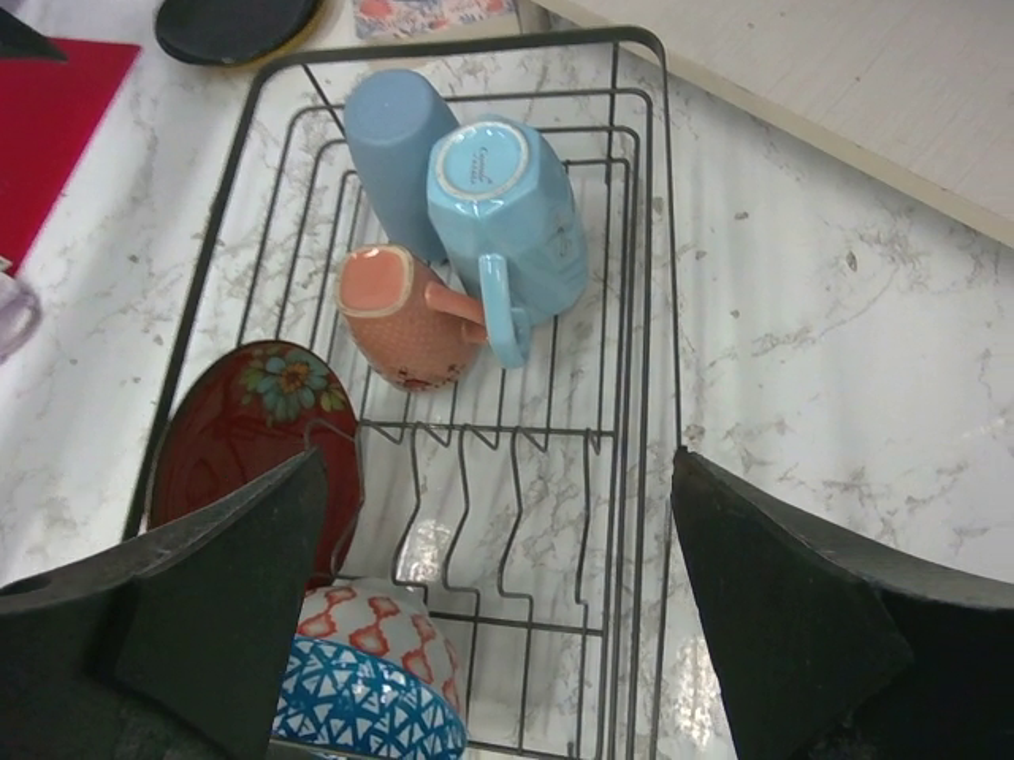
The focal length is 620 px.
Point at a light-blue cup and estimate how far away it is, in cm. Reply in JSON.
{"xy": [504, 217], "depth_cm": 29.8}
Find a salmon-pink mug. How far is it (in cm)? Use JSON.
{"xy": [417, 328], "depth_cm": 33.0}
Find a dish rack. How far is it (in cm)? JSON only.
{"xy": [515, 505], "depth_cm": 37.9}
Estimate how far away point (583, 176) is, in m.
0.446
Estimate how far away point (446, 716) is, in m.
0.259
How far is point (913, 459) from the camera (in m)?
0.345
